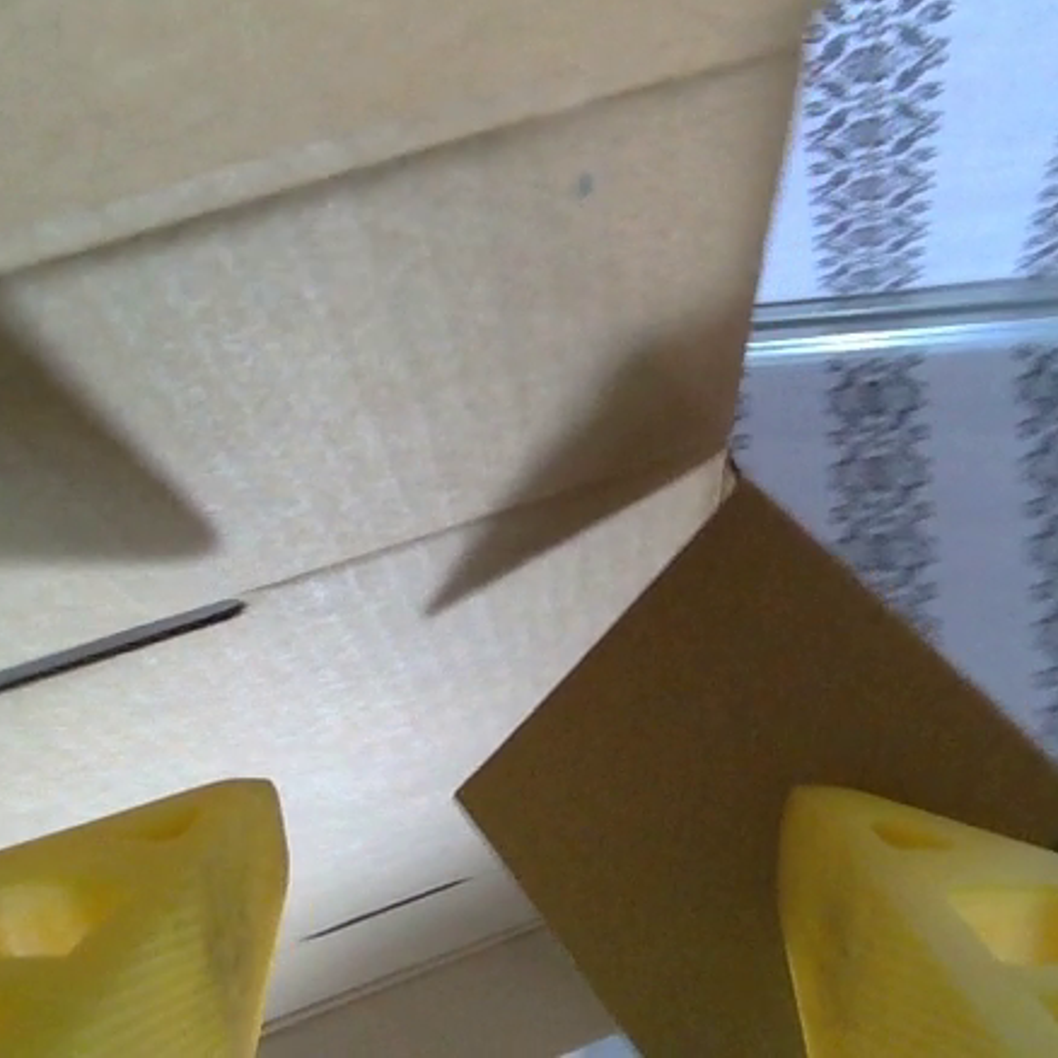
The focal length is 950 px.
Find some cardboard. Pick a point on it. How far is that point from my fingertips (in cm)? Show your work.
Where the fingertips would meet: pixel (533, 833), depth ≈ 9.4 cm
Cardboard: pixel (725, 721), depth ≈ 10.7 cm
Forward = object depth - fingertip depth = 10.7 - 9.4 = 1.3 cm
Right of the fingertips ≈ 2.2 cm
Down from the fingertips ≈ -0.8 cm
Total distance = sqrt(forward^2 + right^2 + down^2) = sqrt(1.3^2 + 2.2^2 + (-0.8)^2) = 2.7 cm
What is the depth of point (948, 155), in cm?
54.9
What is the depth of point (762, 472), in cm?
74.5
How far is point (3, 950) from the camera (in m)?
0.072
